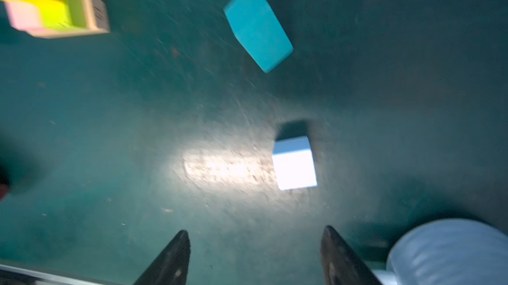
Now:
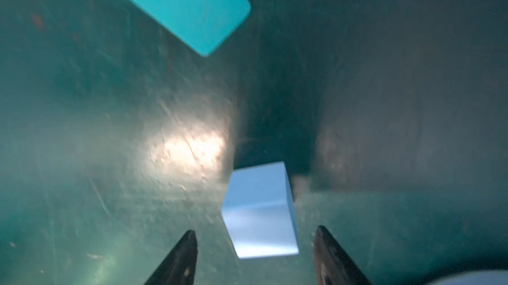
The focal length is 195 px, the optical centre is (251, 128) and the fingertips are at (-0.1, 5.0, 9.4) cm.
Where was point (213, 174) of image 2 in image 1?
[262, 143]
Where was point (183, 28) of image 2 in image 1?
[258, 57]
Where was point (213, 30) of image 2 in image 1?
[271, 58]
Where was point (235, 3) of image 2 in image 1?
[284, 44]
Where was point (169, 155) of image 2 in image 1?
[235, 130]
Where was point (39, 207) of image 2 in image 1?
[137, 169]
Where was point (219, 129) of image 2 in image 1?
[268, 115]
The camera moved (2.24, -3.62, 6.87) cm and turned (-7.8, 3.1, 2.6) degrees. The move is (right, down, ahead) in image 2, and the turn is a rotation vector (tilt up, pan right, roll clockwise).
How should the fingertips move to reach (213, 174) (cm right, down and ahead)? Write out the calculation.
In image 1: (262, 143)
Lens distortion: small
Without the rotation = (262, 143) rotated by (7.8, -3.1, -2.6) degrees = (251, 116)
Shift in y = 116 - 174 = -58 px
Pixels from centre = 116 - 128 = -12 px
Depth = (focal length × move down - pixels from centre × move ahead) / shift = (195 × (-3.62) - (-12) × 6.87) / (-58) = (-705.9 - (-82.44)) / (-58) = -623.46 / (-58) = 10.7 cm
Right of the camera = (x - centre x) × depth / focal length = (213 - 251) × 10.7 / 195 = -2.1 cm
Down from the camera = (y - centre y) × depth / focal length = (174 - 128) × 10.7 / 195 = 2.5 cm
Offset = (right, down, depth) - fingertips = (-2.1, 2.5, 10.7) - (-0.1, 5.0, 9.4) = (-2.0, -2.5, 1.3) cm
Between the fingers? no
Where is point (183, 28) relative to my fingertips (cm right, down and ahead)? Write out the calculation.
In image 1: (258, 57)
Lens distortion: small
Without the rotation = (258, 57) rotated by (7.8, -3.1, -2.6) degrees = (243, 25)
Shift in x = 243 - 183 = 60 px
Pixels from centre = 243 - 251 = -8 px
Depth = (focal length × move right - pixels from centre × move ahead) / shift = (195 × 2.24 - (-8) × 6.87) / 60 = (436.8 - (-54.96)) / 60 = 491.76 / 60 = 8.2 cm
Right of the camera ≈ -2.9 cm
Down from the camera ≈ -3.9 cm
Offset = (right, down, depth) - fingertips = (-2.9, -3.9, 8.2) - (-0.1, 5.0, 9.4) = (-2.8, -8.9, -1.2) cm
Between the fingers? no
